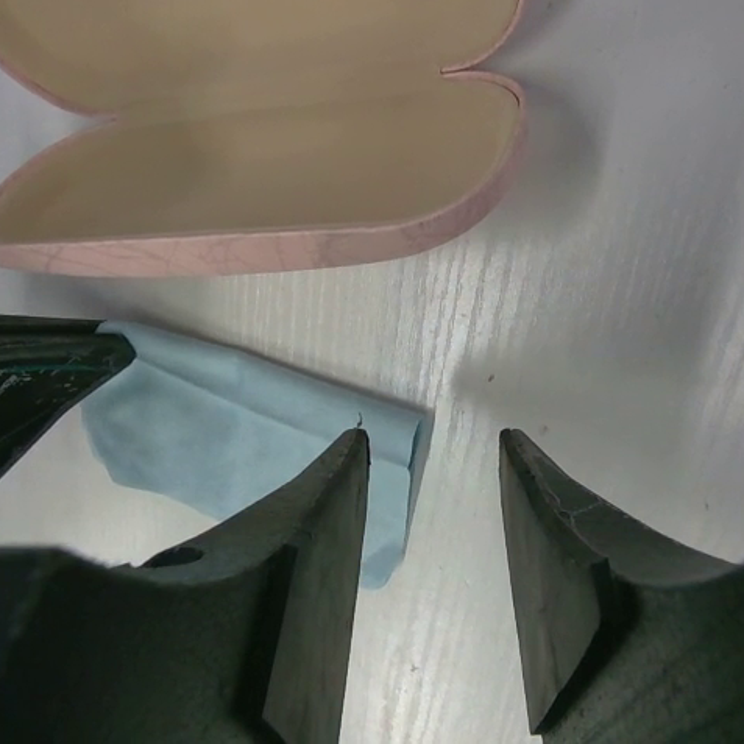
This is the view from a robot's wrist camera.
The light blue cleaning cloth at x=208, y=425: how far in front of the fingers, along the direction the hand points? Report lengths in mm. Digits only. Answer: 39
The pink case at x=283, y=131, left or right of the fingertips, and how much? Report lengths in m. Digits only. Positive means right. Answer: -0.042
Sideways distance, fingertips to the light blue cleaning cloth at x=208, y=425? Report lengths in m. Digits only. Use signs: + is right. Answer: -0.080
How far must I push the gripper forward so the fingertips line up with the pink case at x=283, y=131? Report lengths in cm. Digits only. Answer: 7.9
